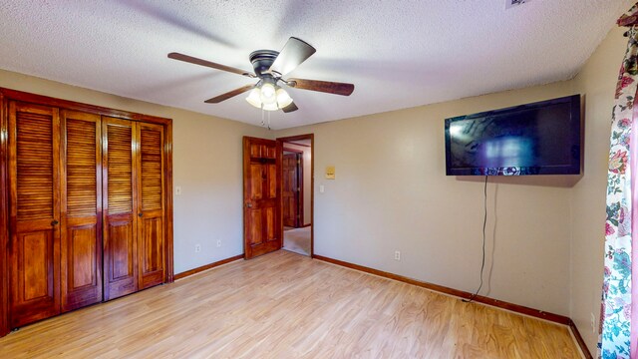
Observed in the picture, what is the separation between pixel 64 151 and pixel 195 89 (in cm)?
137

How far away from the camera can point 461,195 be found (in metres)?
2.70

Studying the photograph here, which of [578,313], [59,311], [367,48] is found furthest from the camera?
[59,311]

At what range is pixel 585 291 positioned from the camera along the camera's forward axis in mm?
1834

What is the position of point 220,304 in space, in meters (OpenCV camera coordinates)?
(-1.04, 1.32, 2.55)

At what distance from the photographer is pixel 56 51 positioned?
1724 mm

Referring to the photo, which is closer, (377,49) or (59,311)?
(377,49)

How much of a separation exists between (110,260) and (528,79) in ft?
14.8

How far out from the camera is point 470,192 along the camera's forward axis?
2.64 meters

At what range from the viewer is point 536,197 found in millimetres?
2301

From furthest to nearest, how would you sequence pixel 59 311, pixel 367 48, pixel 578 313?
pixel 59 311
pixel 578 313
pixel 367 48

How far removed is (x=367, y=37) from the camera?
1.53 m

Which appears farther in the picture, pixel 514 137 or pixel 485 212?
pixel 485 212

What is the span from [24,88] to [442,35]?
341 cm

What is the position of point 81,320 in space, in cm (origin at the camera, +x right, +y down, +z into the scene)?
(-222, 132, 226)

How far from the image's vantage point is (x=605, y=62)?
153cm

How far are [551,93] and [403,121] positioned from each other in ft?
4.48

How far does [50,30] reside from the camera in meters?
1.47

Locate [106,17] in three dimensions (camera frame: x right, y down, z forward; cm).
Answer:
(-119, -91, 136)

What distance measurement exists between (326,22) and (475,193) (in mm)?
2307

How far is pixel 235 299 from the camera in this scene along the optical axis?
2.66 m

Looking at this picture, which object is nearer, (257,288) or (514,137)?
(514,137)

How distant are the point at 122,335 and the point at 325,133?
3.25 meters
